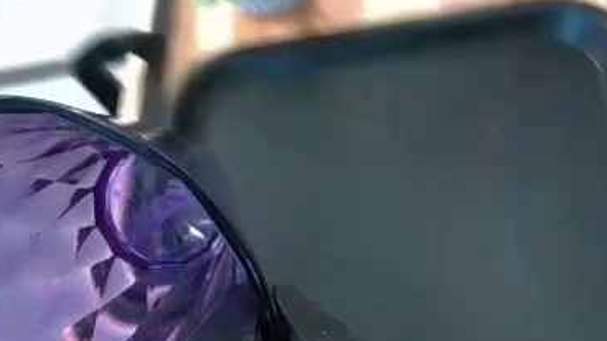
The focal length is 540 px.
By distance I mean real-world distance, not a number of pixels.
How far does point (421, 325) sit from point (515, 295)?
0.06m

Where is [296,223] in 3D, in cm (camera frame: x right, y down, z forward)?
(-0.7, 4.2, 42.4)

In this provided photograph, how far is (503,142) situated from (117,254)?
34.2 centimetres

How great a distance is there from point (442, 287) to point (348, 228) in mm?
79

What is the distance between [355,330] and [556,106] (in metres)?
0.22

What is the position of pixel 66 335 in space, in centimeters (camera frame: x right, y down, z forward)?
(-6.1, 4.2, 12.7)

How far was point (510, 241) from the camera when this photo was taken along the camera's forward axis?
1.274ft

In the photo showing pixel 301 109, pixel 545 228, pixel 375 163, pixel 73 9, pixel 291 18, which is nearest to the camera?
pixel 545 228

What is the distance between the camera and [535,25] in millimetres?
446

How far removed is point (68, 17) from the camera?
5.837 feet

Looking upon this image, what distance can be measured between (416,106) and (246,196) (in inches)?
6.00

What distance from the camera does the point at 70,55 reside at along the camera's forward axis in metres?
1.70

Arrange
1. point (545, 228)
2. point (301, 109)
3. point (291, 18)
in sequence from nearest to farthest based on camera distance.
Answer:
point (545, 228), point (301, 109), point (291, 18)

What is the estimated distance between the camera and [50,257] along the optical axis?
132mm

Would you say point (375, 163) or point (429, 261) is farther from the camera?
point (375, 163)

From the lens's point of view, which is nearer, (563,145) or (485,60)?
(563,145)

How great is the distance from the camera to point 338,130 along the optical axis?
0.45 meters

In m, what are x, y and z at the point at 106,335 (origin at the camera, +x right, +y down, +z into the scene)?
(-0.051, 0.043, 0.131)

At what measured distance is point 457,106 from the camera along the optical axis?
0.44 meters

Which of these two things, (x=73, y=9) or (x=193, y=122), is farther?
(x=73, y=9)

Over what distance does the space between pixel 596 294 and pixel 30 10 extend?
1990 mm

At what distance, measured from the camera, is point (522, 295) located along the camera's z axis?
0.37m

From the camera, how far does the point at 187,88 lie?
0.48 meters
